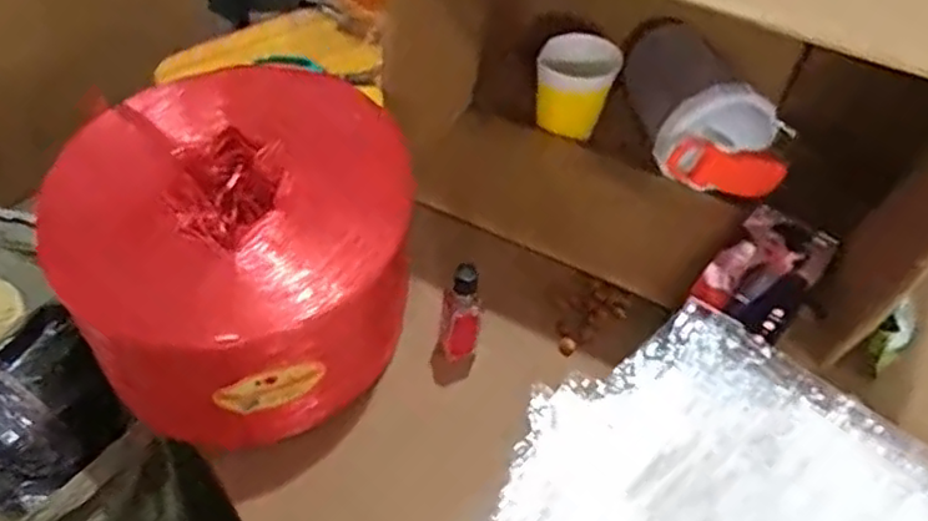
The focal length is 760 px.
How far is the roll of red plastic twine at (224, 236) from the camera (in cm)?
57.8
